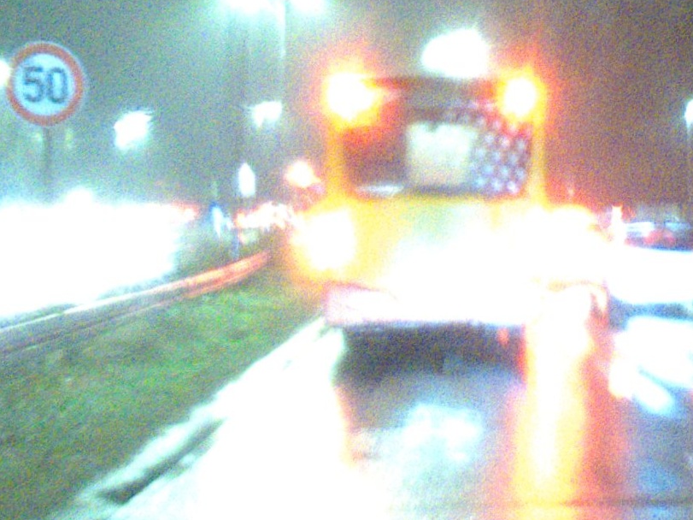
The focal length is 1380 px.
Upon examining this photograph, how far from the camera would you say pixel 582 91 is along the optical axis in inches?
2686

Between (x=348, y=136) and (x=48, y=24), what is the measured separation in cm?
359

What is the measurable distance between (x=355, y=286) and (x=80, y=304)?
2.89m

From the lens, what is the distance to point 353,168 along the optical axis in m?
15.0

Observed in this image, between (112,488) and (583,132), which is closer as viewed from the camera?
(112,488)

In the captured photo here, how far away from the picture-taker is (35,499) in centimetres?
799

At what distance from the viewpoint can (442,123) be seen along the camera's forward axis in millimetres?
14926

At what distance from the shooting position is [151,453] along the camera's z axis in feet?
31.8

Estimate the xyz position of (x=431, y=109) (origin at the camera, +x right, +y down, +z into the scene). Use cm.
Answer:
(91, -156, 1491)

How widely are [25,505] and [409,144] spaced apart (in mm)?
7998

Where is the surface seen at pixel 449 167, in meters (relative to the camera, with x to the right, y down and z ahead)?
(1.12, -0.96, 14.95)

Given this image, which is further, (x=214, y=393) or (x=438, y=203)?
(x=438, y=203)

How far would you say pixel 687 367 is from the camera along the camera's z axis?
20.9 metres

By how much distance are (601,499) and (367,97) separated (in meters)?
7.94

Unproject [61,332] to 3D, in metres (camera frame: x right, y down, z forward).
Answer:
(-2.45, 0.60, 12.37)

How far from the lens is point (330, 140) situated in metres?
15.0

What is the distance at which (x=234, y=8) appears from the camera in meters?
26.6

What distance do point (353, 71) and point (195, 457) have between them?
6682mm

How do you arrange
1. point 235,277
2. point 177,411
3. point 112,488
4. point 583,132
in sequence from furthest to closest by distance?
1. point 583,132
2. point 235,277
3. point 177,411
4. point 112,488

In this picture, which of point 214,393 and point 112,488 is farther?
point 214,393

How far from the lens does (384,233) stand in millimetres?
15020

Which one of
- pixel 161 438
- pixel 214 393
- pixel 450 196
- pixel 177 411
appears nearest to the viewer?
pixel 161 438

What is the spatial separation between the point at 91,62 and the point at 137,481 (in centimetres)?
526
